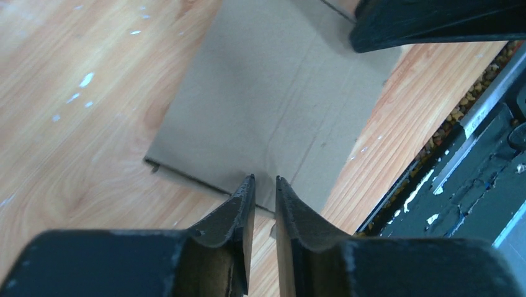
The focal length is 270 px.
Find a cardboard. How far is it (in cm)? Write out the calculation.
Pixel: (271, 107)
Edges: (192, 62), (354, 143)
Apparent size = √((354 − 192)² + (143 − 62)²) = 181 px
Real size ≈ 12.1 cm
Distance = focal length × real size / apparent size = 270 × 12.1 / 181 = 18.0 cm
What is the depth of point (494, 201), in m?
0.257
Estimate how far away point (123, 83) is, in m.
0.154
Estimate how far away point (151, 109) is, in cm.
16.0
